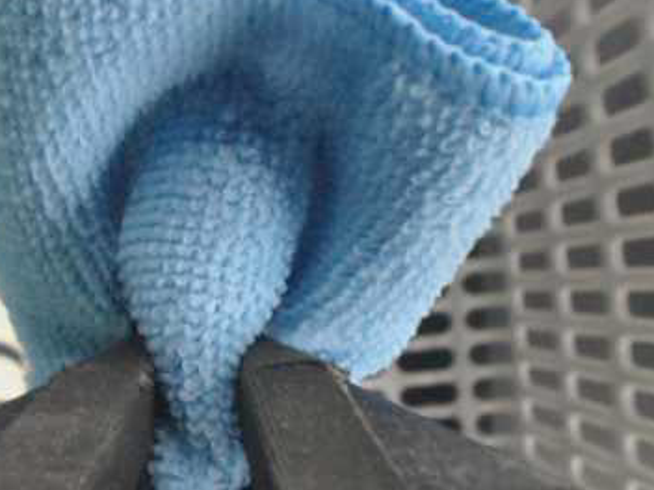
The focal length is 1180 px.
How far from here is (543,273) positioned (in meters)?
0.434

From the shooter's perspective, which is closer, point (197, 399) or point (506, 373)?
point (197, 399)

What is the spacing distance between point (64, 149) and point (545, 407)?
0.330 meters

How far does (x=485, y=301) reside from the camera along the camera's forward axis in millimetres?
470

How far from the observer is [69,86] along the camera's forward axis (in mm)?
138

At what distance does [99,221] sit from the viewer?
0.490 feet

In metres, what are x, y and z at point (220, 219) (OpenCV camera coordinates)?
(-0.013, -0.003, 0.141)

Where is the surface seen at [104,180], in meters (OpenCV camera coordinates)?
(-0.028, -0.008, 0.147)

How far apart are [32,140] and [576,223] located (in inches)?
12.22

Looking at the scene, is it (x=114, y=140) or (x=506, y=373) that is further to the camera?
(x=506, y=373)

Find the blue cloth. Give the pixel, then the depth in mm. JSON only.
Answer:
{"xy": [227, 145], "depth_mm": 144}

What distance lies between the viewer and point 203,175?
0.142 metres

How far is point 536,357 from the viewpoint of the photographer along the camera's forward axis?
0.447m

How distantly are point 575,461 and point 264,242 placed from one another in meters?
0.313

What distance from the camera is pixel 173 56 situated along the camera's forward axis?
13.9 centimetres

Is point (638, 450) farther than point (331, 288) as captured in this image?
Yes

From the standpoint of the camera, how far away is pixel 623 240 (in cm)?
40.9

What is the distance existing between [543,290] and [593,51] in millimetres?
93
